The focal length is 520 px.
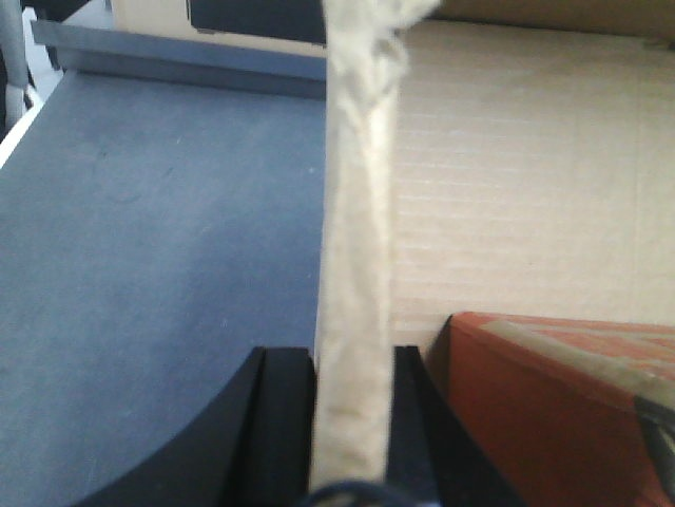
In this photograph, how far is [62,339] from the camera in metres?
0.530

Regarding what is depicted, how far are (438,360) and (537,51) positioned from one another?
6.44 inches

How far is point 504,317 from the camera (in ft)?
0.768

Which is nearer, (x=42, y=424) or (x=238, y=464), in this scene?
(x=238, y=464)

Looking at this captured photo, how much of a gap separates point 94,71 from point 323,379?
88.5 cm

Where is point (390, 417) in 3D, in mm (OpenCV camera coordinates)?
(10, 29, 80)

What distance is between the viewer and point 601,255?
268 millimetres

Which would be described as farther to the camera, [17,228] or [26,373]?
[17,228]

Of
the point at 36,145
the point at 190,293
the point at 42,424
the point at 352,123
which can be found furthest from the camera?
the point at 36,145

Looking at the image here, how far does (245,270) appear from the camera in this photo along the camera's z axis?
61.6 centimetres

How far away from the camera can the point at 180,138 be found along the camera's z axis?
29.91 inches

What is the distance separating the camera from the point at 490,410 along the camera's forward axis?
189 millimetres

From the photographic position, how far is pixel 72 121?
0.759 meters

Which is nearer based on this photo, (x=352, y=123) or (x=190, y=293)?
(x=352, y=123)

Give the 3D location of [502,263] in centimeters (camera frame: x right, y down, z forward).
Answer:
(8.8, 1.7, 25.9)

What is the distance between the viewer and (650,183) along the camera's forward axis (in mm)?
275

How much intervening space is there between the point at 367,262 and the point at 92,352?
20.63 inches

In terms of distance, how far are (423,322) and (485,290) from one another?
0.035 m

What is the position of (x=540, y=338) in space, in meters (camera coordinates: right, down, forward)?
(0.069, 0.035, 0.167)

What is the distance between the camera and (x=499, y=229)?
26.1 cm

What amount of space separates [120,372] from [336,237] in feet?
1.657

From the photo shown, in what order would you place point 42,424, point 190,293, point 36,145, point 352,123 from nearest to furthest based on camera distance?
point 352,123 → point 42,424 → point 190,293 → point 36,145

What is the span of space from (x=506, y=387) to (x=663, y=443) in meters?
0.069
